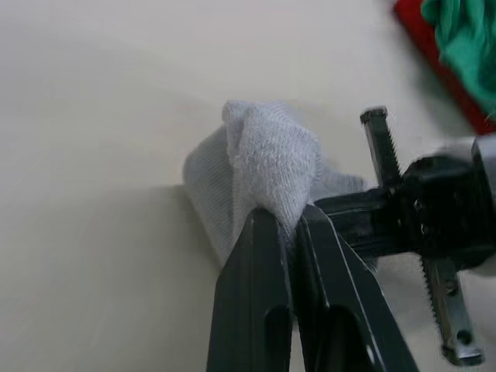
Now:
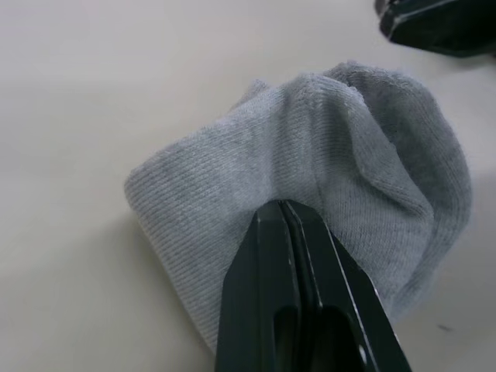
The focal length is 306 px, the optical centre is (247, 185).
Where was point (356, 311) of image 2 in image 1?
on the gripper
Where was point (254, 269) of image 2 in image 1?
on the gripper
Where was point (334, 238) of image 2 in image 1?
on the gripper
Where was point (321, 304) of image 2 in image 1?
on the gripper
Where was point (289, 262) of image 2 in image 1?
on the gripper
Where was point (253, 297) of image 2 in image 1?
on the gripper
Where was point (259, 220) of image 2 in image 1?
on the gripper
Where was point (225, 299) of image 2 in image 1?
on the gripper
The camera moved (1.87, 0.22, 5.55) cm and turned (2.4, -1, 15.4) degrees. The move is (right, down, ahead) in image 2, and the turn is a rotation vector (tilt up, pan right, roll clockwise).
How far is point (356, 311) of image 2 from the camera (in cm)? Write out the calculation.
Same point in image 1: it moves with the camera, so can't triangulate
Estimated depth ≈ 5.6 cm
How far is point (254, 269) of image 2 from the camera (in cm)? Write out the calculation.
Same point in image 1: it moves with the camera, so can't triangulate
Estimated depth ≈ 6.3 cm
